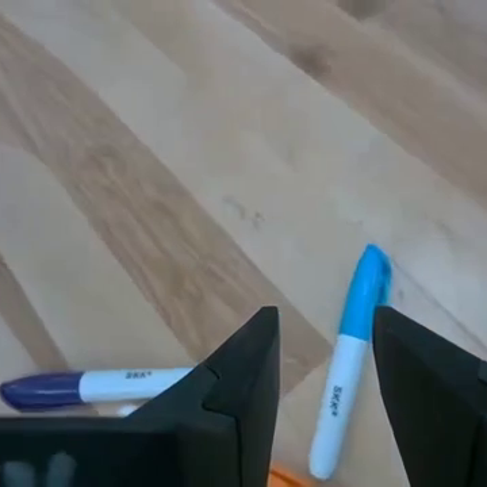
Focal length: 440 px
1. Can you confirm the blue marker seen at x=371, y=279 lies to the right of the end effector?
yes
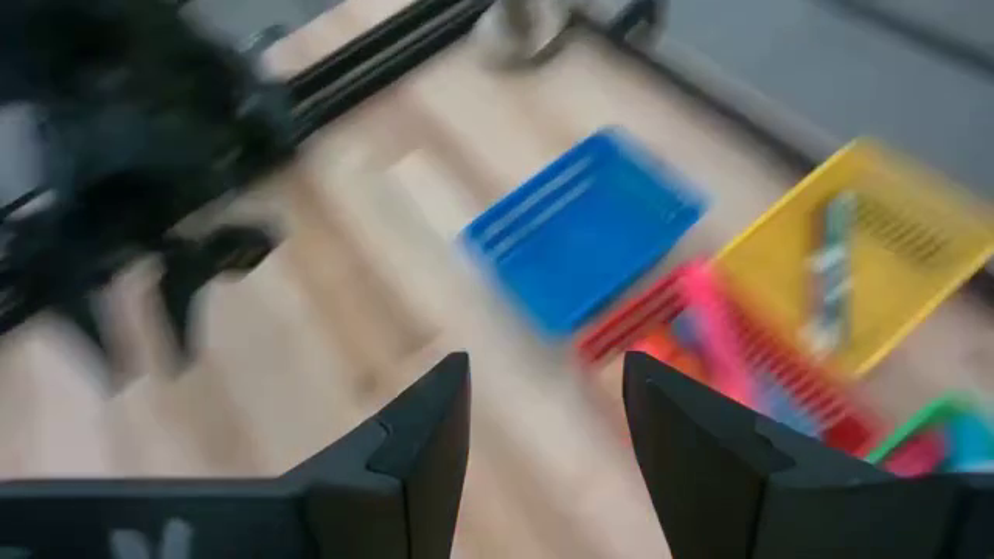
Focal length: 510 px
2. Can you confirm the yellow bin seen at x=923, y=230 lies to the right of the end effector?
yes
